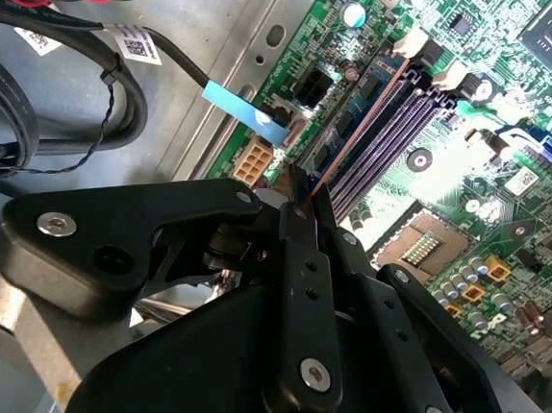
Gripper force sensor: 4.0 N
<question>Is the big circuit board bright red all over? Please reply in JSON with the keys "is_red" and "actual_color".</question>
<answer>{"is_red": false, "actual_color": "green"}</answer>
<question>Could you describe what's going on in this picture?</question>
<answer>A black robotic gripper is reaching over a green computer circuit board full of slots, connectors and small components. Beside the board is a bare metal surface with thick black cables running across it. The gripper's fingertips are close to a row of long, narrow slots.</answer>
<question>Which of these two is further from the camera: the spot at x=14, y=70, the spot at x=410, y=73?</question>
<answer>the spot at x=14, y=70</answer>
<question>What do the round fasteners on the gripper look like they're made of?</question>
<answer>Shiny metal, probably steel</answer>
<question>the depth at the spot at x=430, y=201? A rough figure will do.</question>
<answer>19 cm</answer>
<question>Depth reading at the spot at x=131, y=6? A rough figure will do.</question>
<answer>16 cm</answer>
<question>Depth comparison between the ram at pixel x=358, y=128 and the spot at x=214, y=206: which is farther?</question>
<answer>the ram at pixel x=358, y=128</answer>
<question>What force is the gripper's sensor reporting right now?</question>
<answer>The gripper's force sensor reads 4.0 N.</answer>
